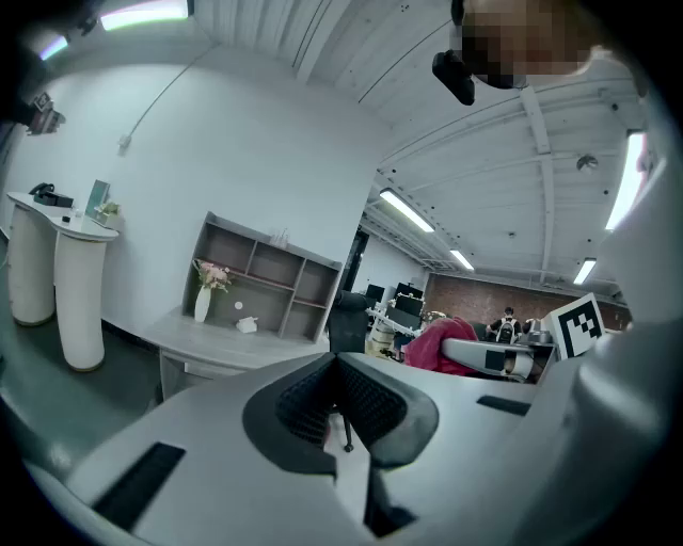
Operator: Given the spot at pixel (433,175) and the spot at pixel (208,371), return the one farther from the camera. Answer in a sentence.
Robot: Comparing how far the spot at pixel (433,175) and the spot at pixel (208,371) are from the camera, the farther is the spot at pixel (433,175).
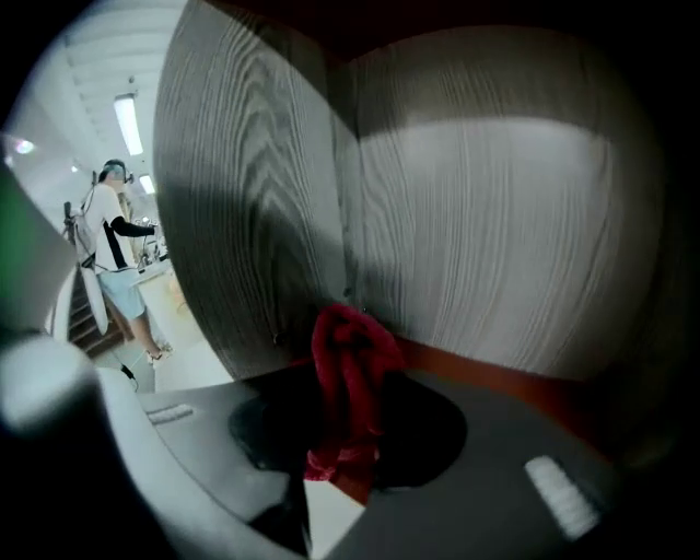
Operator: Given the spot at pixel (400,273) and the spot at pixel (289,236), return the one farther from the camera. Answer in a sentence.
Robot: Comparing how far the spot at pixel (400,273) and the spot at pixel (289,236) are from the camera, the farther is the spot at pixel (400,273).
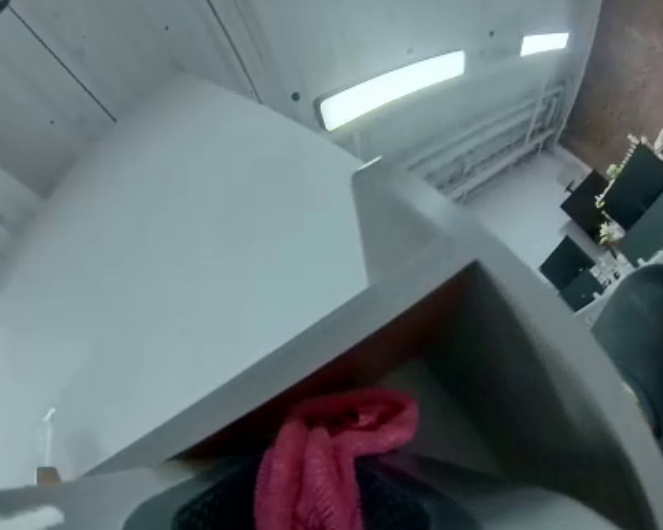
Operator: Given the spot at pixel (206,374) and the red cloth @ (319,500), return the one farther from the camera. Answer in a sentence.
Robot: Comparing how far the spot at pixel (206,374) and the red cloth @ (319,500) are from the camera, the farther is the spot at pixel (206,374).
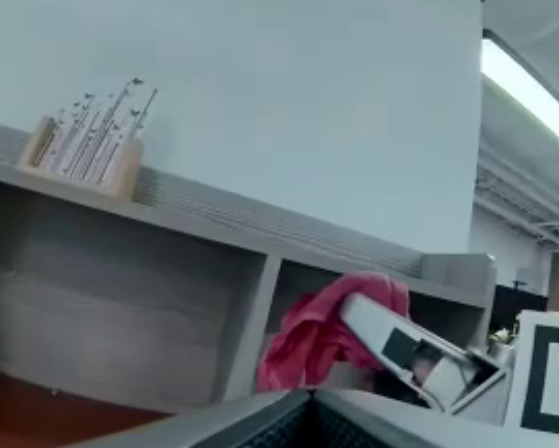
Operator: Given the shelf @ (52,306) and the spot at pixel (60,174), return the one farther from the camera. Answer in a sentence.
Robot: Comparing how far the shelf @ (52,306) and the spot at pixel (60,174) are from the camera, the farther is the shelf @ (52,306).
